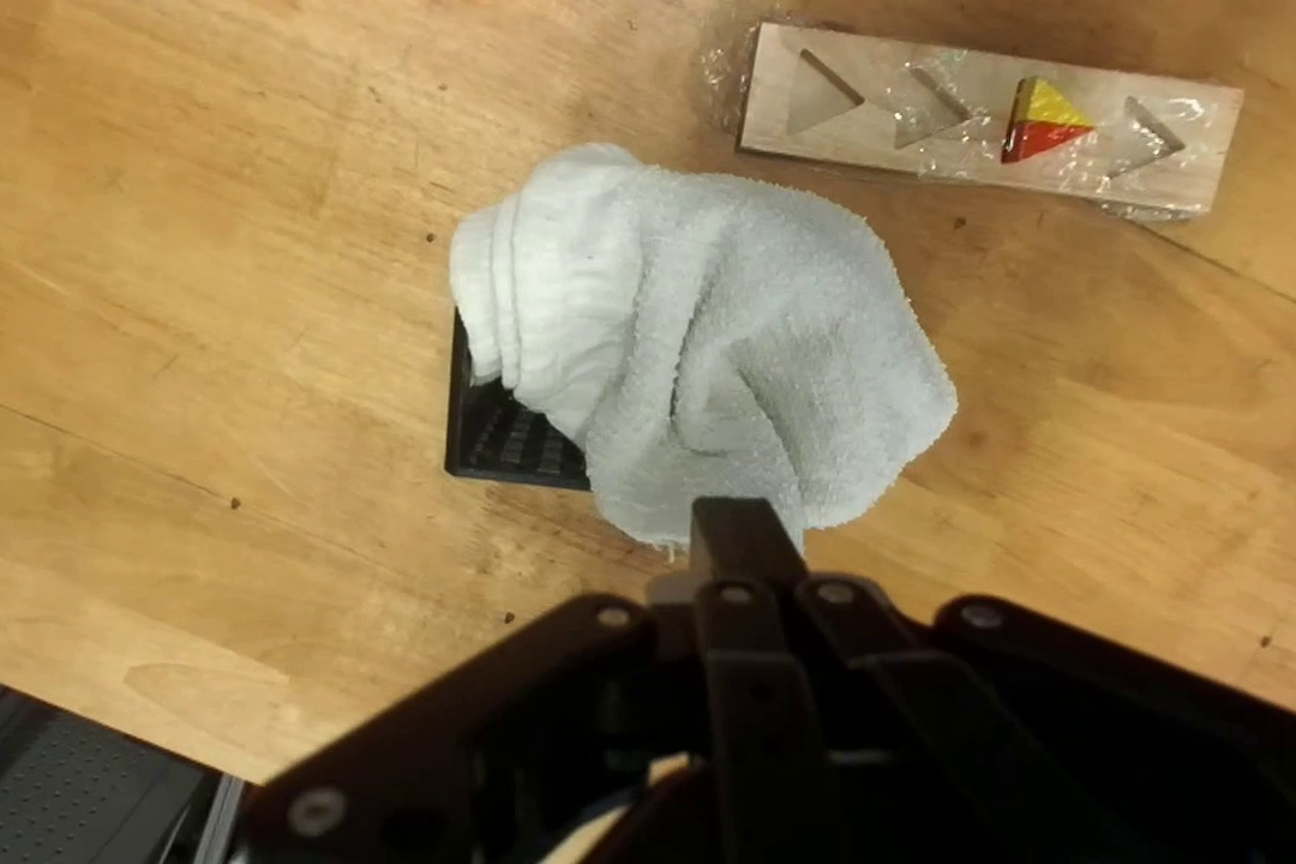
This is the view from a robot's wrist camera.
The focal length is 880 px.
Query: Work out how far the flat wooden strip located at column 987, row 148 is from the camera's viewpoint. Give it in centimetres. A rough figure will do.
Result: About 39 cm.
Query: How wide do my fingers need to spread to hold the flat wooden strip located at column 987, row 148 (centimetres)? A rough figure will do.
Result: About 5 cm.
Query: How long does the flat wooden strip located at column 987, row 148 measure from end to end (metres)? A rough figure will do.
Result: About 0.21 m.
